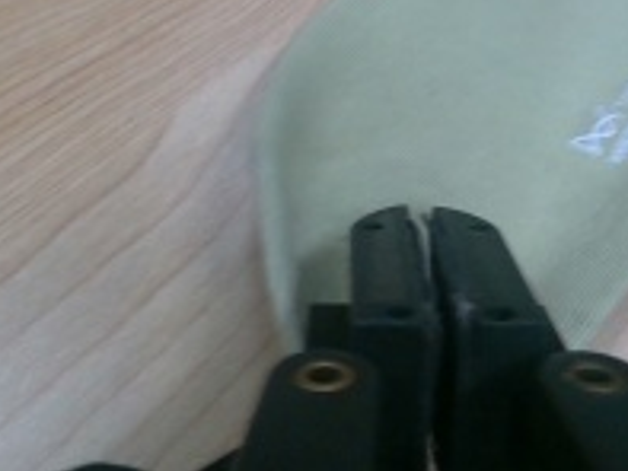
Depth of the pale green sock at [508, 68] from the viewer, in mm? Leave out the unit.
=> 123
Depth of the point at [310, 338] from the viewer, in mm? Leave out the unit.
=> 83
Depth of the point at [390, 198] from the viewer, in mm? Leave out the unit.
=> 107
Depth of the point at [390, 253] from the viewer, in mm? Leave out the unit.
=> 90
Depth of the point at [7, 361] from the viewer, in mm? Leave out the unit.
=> 107
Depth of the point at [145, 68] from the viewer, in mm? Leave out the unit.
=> 131
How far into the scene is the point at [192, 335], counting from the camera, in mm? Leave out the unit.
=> 111
